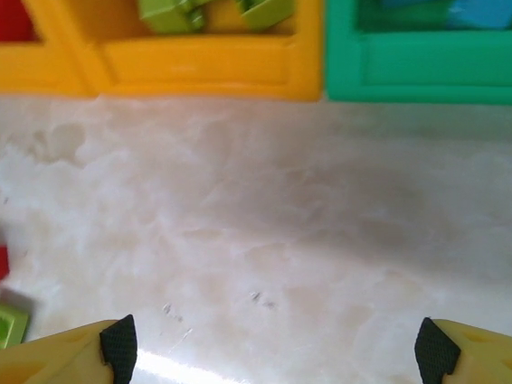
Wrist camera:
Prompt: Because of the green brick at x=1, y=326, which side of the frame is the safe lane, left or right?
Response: Right

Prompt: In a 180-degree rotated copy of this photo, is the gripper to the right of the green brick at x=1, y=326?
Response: No

